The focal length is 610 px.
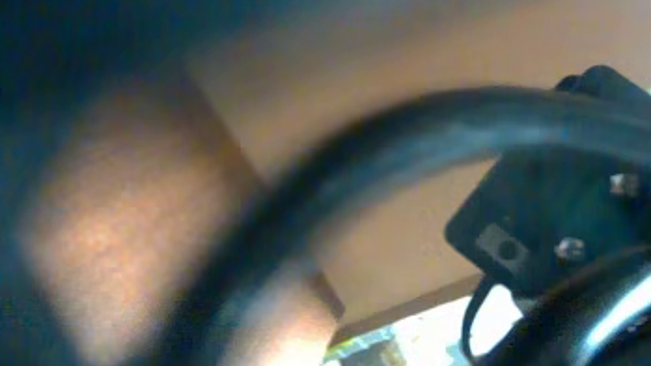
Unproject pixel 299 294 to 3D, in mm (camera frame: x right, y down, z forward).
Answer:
(-36, 158, 851)

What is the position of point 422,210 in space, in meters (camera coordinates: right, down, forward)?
(0.137, 0.039, 0.846)

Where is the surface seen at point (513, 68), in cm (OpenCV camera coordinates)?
(23.5, -14.2, 75.8)

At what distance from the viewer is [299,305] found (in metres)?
0.836

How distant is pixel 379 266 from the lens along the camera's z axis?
89.6 cm

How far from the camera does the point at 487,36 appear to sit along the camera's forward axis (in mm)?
755

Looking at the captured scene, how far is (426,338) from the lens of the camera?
2553mm

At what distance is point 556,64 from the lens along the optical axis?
0.746 meters

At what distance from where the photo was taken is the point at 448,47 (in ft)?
2.523

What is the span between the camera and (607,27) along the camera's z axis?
28.35 inches

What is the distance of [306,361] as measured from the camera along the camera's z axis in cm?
78.5

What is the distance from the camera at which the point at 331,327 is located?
2.874 feet
